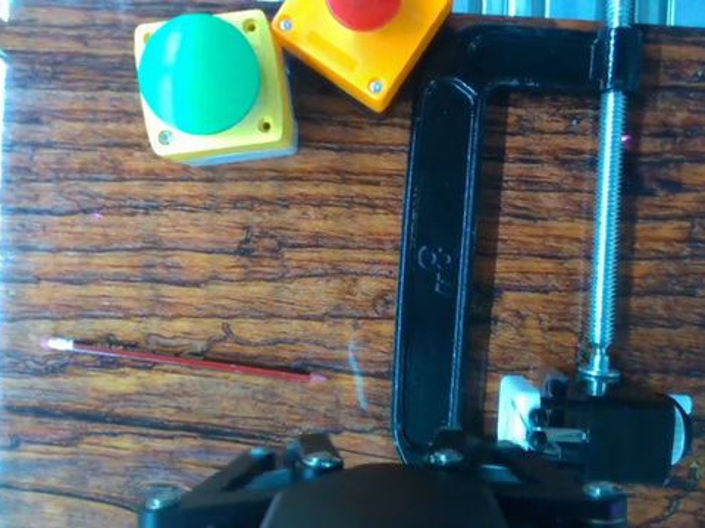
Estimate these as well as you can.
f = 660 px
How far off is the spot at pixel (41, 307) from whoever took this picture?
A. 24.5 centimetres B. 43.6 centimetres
B. 43.6 centimetres

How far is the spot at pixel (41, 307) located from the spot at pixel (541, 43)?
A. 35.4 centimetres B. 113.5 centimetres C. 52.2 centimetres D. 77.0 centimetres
A. 35.4 centimetres

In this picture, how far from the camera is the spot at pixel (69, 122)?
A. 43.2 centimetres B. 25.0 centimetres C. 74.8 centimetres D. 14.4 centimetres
A. 43.2 centimetres

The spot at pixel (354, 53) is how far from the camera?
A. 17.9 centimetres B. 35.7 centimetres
B. 35.7 centimetres

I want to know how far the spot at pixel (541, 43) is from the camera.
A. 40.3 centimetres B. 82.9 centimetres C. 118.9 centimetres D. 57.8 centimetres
A. 40.3 centimetres

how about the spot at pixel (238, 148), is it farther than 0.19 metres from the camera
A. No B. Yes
B. Yes

